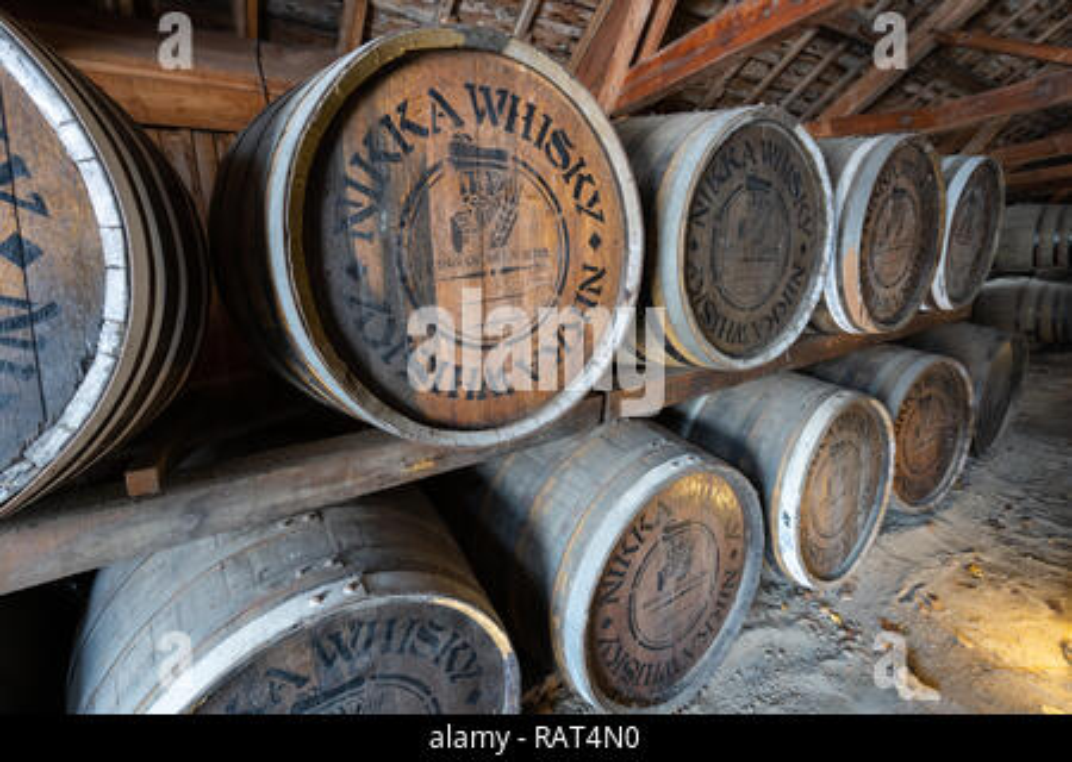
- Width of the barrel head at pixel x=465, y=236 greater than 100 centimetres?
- No.
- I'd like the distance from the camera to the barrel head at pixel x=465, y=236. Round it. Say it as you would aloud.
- Ninety-six centimetres.
